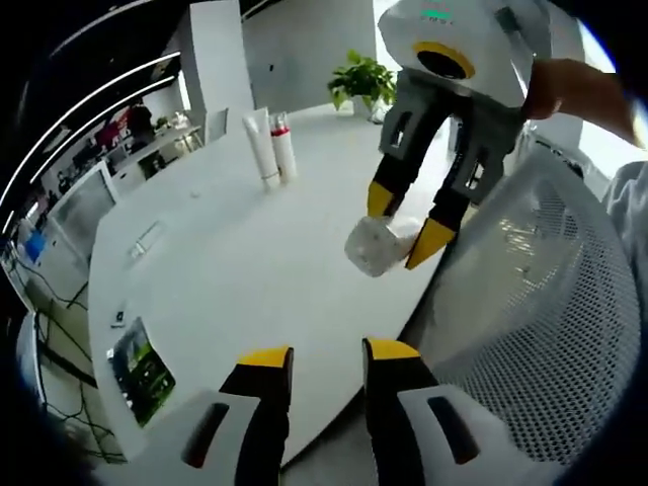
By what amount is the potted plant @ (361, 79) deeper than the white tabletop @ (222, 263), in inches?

19 in

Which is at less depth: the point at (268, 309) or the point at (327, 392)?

the point at (327, 392)

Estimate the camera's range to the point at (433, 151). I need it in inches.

24 in

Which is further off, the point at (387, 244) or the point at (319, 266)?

the point at (319, 266)

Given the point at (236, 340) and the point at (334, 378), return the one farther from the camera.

the point at (236, 340)

